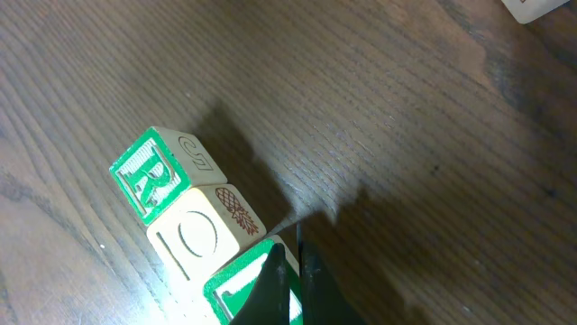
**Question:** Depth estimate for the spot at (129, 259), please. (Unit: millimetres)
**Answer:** 151 mm

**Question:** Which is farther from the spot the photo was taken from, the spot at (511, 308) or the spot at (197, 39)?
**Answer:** the spot at (197, 39)

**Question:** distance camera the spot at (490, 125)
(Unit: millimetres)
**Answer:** 111 mm

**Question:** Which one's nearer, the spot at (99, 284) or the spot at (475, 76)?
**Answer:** the spot at (475, 76)

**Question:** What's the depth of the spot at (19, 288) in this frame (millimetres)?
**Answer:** 171 mm

